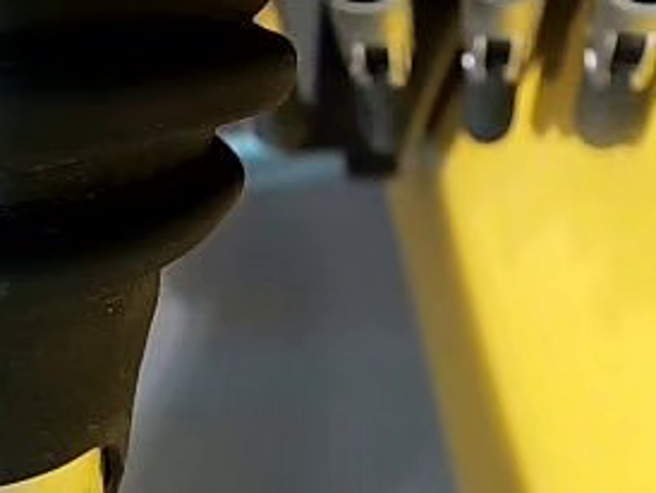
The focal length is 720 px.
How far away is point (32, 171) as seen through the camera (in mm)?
53

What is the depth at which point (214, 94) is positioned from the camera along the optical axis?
0.201 ft

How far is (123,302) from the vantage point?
0.219 feet

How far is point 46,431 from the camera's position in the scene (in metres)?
0.066

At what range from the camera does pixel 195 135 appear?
66 mm

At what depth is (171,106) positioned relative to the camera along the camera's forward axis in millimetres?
57

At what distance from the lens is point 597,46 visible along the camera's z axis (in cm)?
14.7

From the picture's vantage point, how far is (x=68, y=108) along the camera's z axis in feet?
0.166
